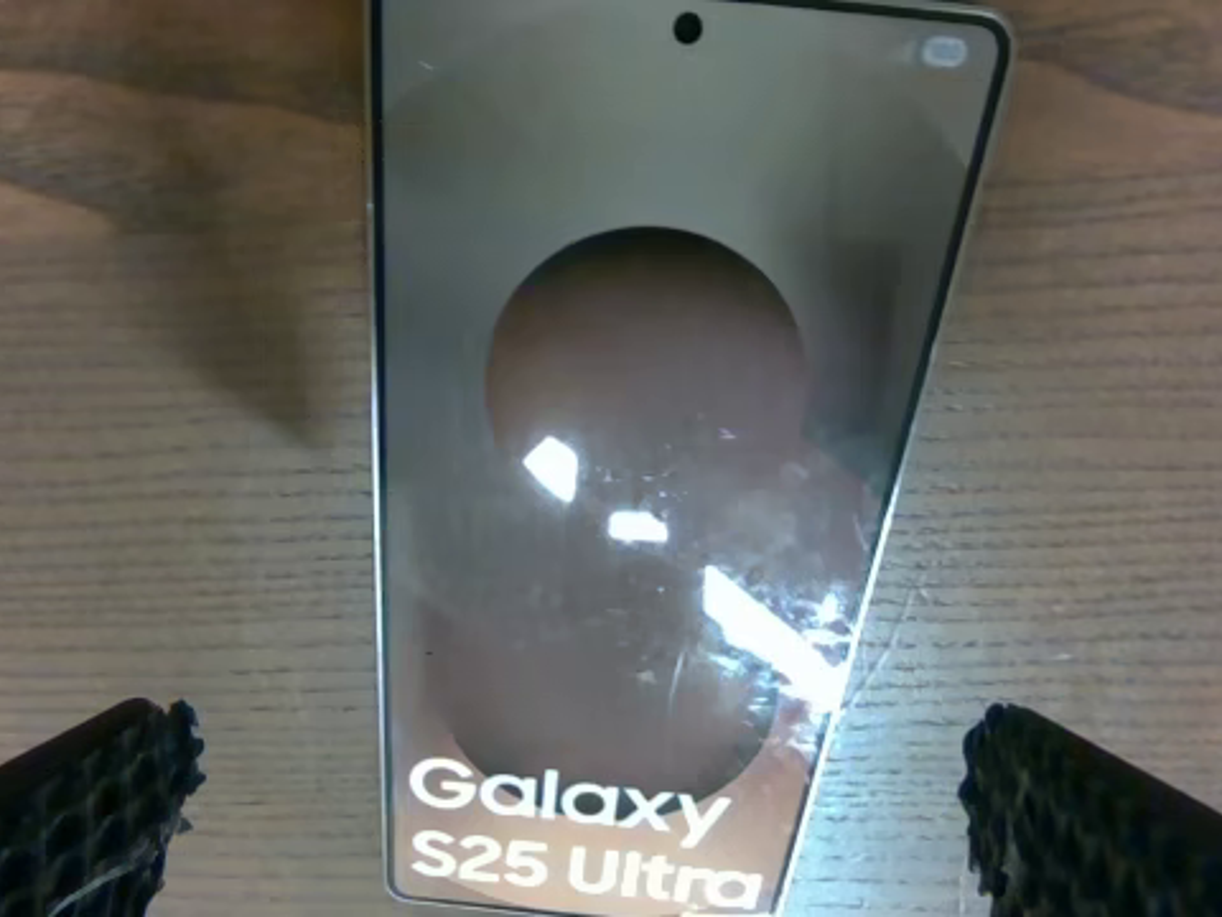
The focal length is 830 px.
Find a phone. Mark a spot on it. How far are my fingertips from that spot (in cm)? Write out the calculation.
Where the fingertips would meet: pixel (573, 752), depth ~ 9.5 cm
Phone: pixel (673, 174), depth ~ 10.4 cm
Ahead = object depth - fingertip depth = 10.4 - 9.5 = 0.9 cm
Right of the fingertips ~ 1.2 cm
Down from the fingertips ~ -6.9 cm
Distance = sqrt(ahead**2 + right**2 + down**2) = sqrt(0.9**2 + 1.2**2 + (-6.9)**2) = 7.1 cm
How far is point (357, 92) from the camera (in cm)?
11.0
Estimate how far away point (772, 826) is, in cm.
14.9
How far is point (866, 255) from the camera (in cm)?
10.7
